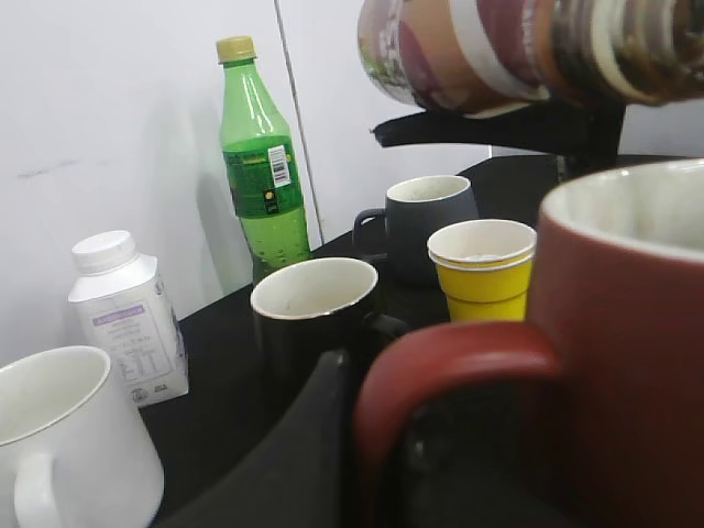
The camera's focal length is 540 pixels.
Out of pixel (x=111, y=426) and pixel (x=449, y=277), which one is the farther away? pixel (x=449, y=277)
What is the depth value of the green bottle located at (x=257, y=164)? 444mm
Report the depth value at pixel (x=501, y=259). 336mm
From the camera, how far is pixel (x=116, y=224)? 463mm
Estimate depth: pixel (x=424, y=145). 762mm
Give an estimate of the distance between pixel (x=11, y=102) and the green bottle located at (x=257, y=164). 181mm
